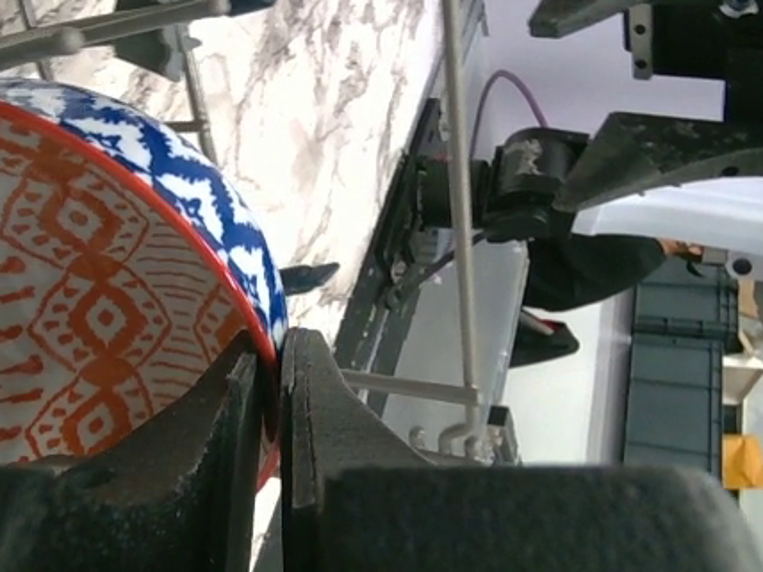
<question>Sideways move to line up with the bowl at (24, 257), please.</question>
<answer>6.1 cm to the left.</answer>
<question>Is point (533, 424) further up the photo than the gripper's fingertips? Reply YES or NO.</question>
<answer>NO.</answer>
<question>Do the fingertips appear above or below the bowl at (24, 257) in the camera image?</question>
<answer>Below.</answer>
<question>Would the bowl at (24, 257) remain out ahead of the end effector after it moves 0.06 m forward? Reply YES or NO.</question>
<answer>NO</answer>
